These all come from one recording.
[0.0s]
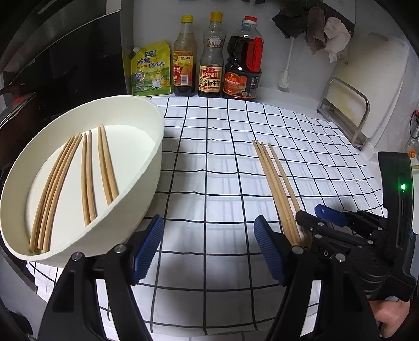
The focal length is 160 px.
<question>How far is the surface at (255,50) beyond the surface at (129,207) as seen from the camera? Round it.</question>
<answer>17 centimeters</answer>
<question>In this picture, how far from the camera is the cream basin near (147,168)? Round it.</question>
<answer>12 centimeters</answer>
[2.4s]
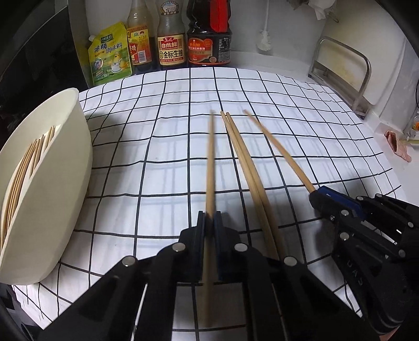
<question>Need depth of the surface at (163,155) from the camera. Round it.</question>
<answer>17 centimeters</answer>
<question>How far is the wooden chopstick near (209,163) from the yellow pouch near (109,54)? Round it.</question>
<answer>42 centimeters</answer>
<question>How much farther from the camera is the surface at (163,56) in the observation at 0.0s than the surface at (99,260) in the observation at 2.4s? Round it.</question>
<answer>26 centimeters</answer>
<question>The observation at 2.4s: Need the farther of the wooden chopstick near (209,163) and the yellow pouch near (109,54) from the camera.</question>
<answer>the yellow pouch</answer>
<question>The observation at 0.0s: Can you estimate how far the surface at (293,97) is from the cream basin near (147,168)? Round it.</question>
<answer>56 centimeters</answer>
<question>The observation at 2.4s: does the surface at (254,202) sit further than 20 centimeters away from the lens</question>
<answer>no</answer>
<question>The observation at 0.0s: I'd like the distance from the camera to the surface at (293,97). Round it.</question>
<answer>46 centimeters</answer>
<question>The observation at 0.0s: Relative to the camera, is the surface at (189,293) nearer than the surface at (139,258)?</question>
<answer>no</answer>
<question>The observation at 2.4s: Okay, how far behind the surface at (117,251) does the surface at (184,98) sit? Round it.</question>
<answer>13 centimeters</answer>
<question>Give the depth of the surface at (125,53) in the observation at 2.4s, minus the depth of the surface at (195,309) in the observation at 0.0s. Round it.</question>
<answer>17 centimeters</answer>
